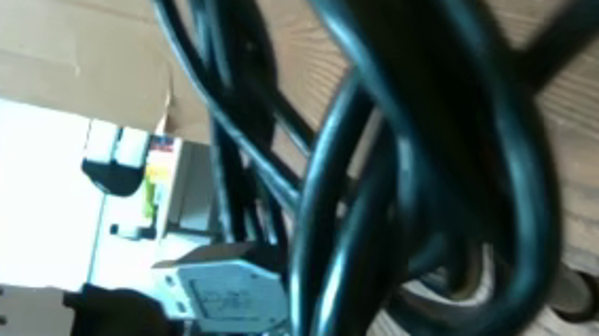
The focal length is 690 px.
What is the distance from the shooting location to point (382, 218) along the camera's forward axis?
7.7 cm

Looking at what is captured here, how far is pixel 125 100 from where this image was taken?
91.1 cm

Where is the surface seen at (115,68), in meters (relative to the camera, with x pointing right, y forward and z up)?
(-0.237, 0.895, 0.129)

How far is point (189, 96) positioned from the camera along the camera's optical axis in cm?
92.9

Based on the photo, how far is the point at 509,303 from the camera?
0.253 ft

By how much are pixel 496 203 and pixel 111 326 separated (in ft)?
1.236

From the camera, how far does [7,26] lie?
2.794ft

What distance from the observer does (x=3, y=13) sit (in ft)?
2.775

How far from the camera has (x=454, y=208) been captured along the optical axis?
72 mm

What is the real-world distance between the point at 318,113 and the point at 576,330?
378 millimetres

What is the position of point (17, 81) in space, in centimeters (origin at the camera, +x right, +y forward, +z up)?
(-35.1, 87.2, 11.0)

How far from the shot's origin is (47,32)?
864 millimetres

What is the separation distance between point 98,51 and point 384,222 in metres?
0.864

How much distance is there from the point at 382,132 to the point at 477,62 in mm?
14

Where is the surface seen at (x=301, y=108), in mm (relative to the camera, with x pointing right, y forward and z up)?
(3, 642, 56)

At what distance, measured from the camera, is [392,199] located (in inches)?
3.02
